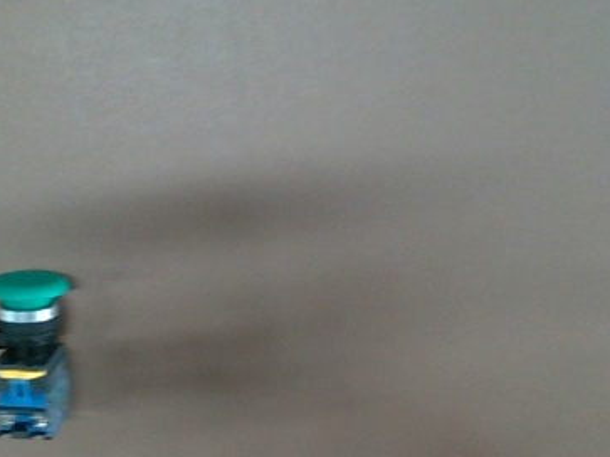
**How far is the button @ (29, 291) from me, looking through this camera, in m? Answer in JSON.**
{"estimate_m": 0.291}

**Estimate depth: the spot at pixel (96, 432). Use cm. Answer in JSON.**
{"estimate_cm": 33.6}

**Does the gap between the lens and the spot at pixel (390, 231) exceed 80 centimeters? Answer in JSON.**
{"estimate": false}

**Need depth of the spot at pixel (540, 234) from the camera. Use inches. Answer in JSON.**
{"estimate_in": 13.9}

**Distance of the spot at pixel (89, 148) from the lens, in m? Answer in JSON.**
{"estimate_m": 0.313}

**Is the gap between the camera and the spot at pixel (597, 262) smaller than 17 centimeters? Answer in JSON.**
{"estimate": false}

